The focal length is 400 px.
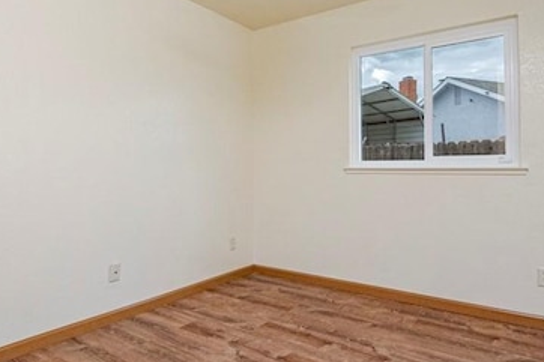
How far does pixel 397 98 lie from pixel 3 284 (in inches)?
118

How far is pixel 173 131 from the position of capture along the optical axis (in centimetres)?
316

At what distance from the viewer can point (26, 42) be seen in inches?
86.7

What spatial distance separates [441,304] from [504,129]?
1.31 m

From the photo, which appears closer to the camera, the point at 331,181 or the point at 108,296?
the point at 108,296

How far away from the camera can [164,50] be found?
306 cm

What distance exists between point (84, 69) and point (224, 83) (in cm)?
141

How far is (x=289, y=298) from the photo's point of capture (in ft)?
10.8

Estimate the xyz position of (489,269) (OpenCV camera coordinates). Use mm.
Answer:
(1482, 600, 2874)

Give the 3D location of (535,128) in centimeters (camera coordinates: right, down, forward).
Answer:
(170, -35, 267)

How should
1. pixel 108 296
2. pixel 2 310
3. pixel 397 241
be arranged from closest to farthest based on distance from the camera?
pixel 2 310 < pixel 108 296 < pixel 397 241

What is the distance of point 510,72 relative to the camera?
2801 millimetres

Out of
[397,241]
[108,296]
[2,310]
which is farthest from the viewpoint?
[397,241]

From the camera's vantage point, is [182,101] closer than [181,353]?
No

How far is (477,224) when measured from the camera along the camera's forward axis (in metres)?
2.90

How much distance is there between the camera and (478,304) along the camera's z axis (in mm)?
2910

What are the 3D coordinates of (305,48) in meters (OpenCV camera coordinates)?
(0.30, -1.22, 3.67)

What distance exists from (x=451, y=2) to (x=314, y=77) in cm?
121

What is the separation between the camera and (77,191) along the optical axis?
2495 mm

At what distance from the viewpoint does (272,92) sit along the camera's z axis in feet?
12.8

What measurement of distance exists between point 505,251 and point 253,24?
2.84 meters

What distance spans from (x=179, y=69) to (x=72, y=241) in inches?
60.8
